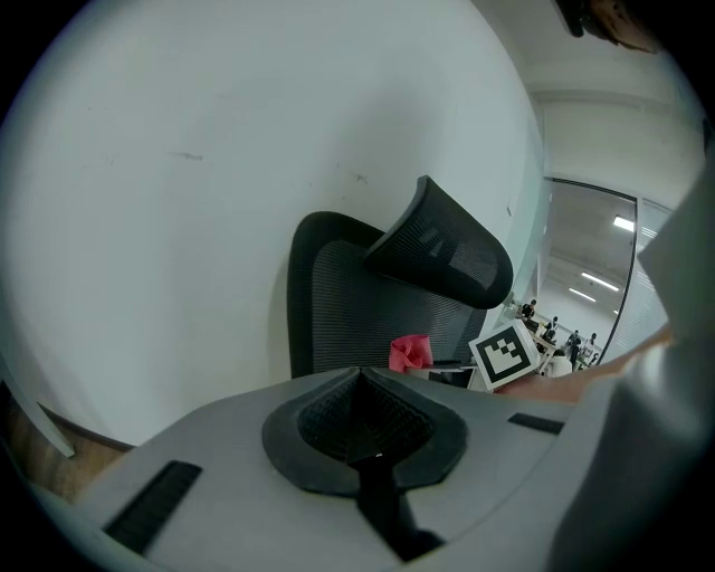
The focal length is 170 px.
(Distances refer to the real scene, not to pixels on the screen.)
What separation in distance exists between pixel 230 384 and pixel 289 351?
196 millimetres

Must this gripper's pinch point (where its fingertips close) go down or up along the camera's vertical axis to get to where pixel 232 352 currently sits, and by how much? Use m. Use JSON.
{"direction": "down", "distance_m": 0.068}

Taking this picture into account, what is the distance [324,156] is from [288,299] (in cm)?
23.3

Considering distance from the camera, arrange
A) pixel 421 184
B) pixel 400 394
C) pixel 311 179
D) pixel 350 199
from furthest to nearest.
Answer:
pixel 350 199
pixel 311 179
pixel 421 184
pixel 400 394

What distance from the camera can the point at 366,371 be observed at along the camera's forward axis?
0.099 metres

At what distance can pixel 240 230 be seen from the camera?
212 mm

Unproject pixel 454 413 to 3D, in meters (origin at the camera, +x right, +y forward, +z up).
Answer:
(0.039, 0.053, -0.052)

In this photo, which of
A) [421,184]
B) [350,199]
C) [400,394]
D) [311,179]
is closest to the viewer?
[400,394]

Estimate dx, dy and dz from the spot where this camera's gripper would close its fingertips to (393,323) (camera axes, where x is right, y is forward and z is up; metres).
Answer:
(0.054, 0.178, -0.014)

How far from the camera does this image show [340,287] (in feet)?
0.815

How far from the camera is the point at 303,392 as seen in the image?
0.072m

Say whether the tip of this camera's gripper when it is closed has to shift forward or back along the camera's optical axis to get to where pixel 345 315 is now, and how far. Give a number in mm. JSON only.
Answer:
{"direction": "forward", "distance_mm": 144}

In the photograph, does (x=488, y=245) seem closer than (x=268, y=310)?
No

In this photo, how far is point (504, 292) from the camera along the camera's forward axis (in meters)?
0.307

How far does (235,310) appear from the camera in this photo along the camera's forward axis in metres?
0.238

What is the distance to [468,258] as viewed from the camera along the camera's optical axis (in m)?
0.293

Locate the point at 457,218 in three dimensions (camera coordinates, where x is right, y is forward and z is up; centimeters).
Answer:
(17.8, 26.8, 12.1)

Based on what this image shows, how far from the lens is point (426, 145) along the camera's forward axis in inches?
12.30

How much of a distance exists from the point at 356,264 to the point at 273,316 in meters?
0.169

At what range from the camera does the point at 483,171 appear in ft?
1.451

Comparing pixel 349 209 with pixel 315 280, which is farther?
pixel 349 209

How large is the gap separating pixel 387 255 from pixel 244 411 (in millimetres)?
192

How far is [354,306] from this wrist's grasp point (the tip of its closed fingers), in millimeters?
151

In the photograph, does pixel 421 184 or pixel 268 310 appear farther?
pixel 268 310

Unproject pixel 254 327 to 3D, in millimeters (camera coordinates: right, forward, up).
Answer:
(-180, 259, -74)

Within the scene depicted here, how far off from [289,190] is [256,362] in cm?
30.7

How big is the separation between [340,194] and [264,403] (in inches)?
11.61
